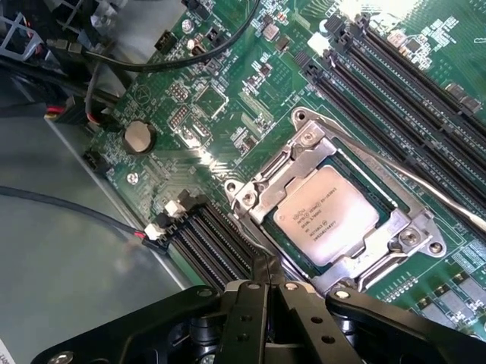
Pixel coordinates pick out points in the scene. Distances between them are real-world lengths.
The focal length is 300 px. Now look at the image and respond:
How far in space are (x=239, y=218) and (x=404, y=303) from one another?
0.313ft

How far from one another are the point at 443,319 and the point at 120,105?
0.723 feet

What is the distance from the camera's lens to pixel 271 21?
6.37 inches

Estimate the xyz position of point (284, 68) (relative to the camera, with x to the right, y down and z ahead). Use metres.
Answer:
(0.023, -0.064, 0.162)

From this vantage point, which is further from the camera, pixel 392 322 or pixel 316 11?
pixel 316 11

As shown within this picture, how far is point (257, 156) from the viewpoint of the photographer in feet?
0.557

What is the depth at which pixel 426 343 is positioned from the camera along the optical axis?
0.075 metres

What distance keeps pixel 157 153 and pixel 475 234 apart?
0.577ft

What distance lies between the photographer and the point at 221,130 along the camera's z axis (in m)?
0.176

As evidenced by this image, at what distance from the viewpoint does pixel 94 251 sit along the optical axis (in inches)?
6.24

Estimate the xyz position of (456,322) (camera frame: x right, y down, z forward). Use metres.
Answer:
(0.103, 0.066, 0.141)

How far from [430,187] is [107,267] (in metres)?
0.167

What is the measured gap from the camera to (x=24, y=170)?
16.0 centimetres

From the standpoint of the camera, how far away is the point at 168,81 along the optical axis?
0.185 metres

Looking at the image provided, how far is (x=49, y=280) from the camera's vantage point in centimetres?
12.9

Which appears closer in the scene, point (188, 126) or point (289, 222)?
point (289, 222)

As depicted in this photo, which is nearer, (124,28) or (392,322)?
(392,322)
